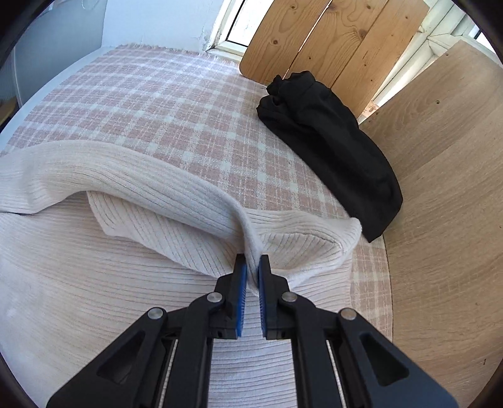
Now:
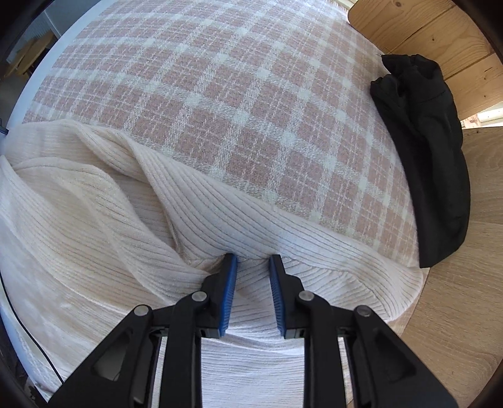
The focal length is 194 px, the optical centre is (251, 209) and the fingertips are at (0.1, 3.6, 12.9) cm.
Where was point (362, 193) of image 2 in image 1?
[264, 184]
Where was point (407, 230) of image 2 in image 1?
[333, 210]
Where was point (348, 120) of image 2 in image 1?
[238, 137]
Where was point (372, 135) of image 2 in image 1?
[263, 144]
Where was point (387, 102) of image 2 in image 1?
[271, 116]
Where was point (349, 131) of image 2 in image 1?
[239, 143]
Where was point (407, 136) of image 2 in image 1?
[297, 135]
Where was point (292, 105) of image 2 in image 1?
[190, 135]
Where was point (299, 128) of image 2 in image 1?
[195, 148]
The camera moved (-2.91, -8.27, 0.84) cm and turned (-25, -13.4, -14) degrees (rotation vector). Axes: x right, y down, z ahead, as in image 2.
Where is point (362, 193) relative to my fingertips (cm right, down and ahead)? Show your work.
Match in image 1: (264, 184)
Lens distortion: noticeable, but triangulation still works here
Corrected for the turn = (264, 184) rotated by (25, 13.4, 14) degrees = (337, 94)
Shift in y = 94 - 193 = -99 px
Pixels from centre = 94 - 209 = -115 px
Depth = (focal length × move down - pixels from centre × move ahead) / shift = (194 × (-8.27) - (-115) × 0.84) / (-99) = (-1604.38 - (-96.6)) / (-99) = -1507.78 / (-99) = 15.2 cm
Right of the camera ≈ 10.0 cm
Down from the camera ≈ -1.4 cm
From the fingertips = (right, down, depth) - fingertips = (10.0, -1.4, 15.2) - (0.1, 3.6, 12.9) = (9.9, -5.0, 2.3) cm
Is that point where the fingertips would close? no
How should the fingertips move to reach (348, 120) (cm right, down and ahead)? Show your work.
Match in image 1: (238, 137)
Lens distortion: too large to triangulate
Depth ≈ 15.3 cm
Right of the camera ≈ 9.2 cm
Down from the camera ≈ -8.4 cm
From the fingertips = (right, down, depth) - fingertips = (9.2, -8.4, 15.3) - (0.1, 3.6, 12.9) = (9.1, -12.0, 2.4) cm
Is that point where the fingertips would close? no
